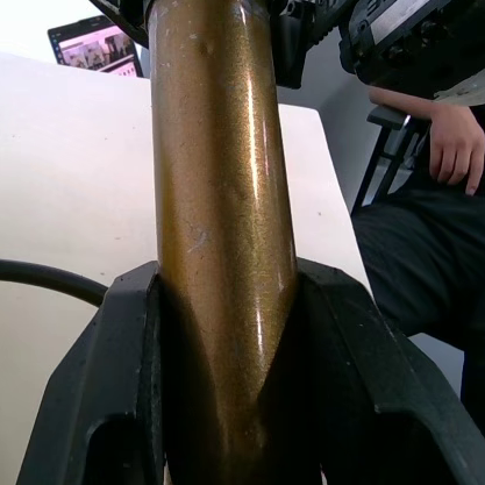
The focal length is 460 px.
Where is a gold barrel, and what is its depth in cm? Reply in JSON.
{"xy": [227, 251], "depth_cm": 7.7}
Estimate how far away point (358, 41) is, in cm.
12.9
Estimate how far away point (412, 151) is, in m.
1.006
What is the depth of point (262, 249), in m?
0.078
